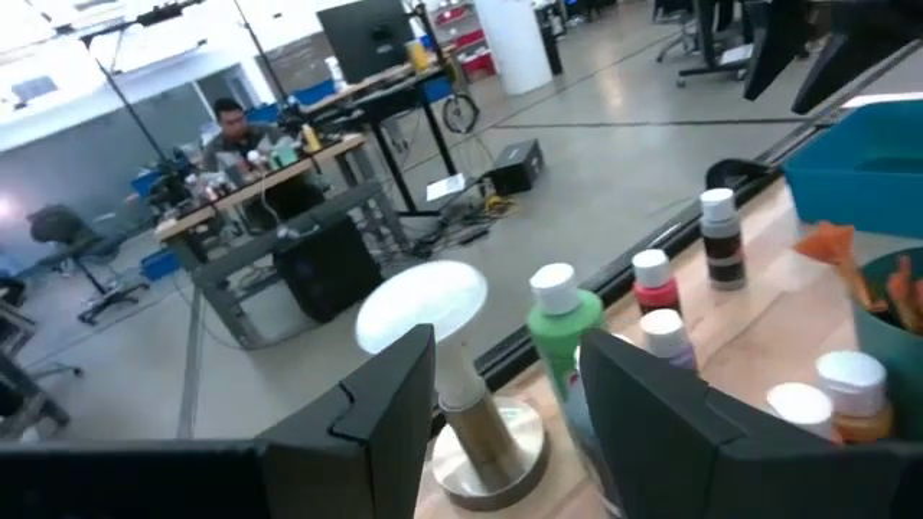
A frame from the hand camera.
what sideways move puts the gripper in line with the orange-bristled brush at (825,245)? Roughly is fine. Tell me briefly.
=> From here, 164 mm to the right.
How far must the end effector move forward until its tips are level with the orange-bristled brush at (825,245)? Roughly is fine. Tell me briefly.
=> 118 mm or so.
